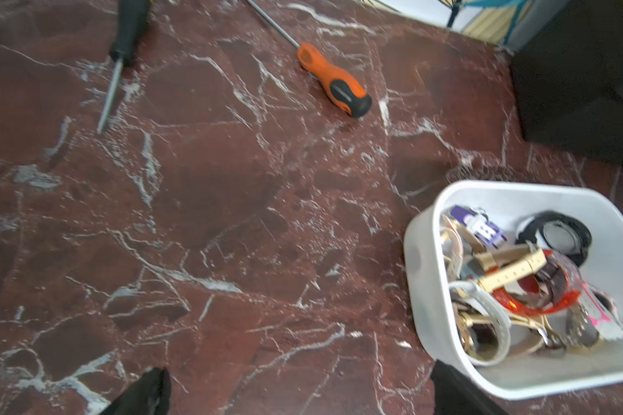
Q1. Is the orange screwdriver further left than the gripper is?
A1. no

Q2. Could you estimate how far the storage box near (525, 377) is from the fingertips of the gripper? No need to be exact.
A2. Around 9 inches, I'd say.

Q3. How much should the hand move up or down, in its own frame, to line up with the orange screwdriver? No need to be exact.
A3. Just 3 inches up.

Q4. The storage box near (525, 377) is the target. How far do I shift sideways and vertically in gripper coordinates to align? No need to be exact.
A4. You'd move 7 inches right and 5 inches down.

